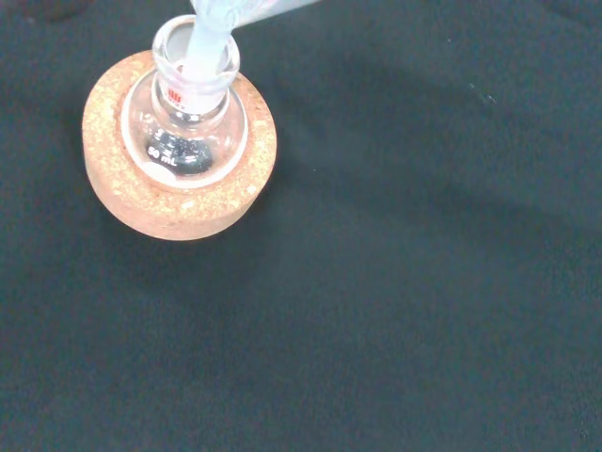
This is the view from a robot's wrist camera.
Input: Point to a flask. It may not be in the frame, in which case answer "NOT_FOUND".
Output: <183, 141>
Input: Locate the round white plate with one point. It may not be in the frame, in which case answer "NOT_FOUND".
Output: NOT_FOUND
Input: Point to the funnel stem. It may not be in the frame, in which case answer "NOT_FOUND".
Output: <205, 48>
